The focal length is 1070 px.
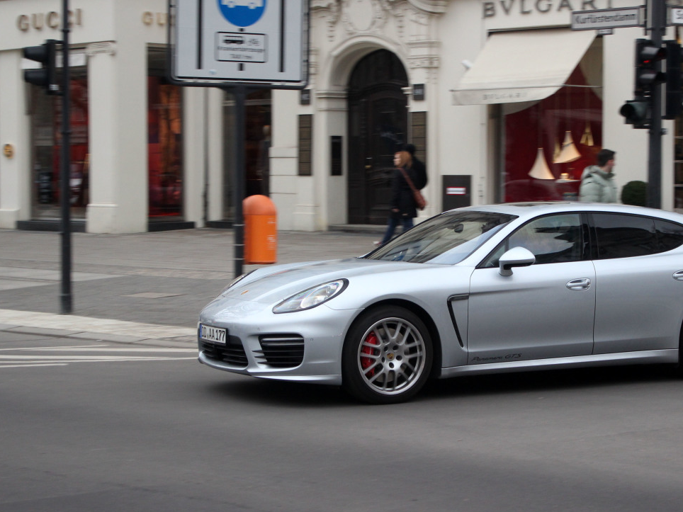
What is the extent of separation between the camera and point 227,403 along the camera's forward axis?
7332 mm

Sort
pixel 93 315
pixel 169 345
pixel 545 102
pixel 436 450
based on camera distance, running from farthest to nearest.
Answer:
pixel 545 102 → pixel 93 315 → pixel 169 345 → pixel 436 450

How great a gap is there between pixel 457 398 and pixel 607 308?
1.28m

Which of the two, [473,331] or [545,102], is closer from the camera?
[473,331]

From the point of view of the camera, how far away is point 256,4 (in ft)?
41.2

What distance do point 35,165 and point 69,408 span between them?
737 inches

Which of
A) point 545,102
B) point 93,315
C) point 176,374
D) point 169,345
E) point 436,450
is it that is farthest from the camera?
point 545,102

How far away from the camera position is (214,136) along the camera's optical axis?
80.5 feet

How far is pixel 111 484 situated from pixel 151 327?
6114mm

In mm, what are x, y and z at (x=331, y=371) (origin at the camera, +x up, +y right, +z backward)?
(-746, -61, -6961)

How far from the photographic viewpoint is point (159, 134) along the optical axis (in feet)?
79.4

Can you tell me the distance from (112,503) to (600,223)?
14.4 feet

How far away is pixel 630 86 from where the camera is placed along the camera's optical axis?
19331mm

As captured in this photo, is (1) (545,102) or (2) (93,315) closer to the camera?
(2) (93,315)

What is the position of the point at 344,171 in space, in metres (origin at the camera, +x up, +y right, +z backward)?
(1.80, 0.07, -22.90)

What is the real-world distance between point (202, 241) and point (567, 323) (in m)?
14.5

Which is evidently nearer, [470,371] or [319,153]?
[470,371]

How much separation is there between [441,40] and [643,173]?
15.9ft

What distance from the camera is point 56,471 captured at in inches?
219

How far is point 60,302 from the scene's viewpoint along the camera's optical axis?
41.0 feet

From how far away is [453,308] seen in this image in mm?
7237

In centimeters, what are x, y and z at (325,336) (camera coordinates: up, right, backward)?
(-51, -10, -691)

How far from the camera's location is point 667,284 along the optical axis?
782 cm
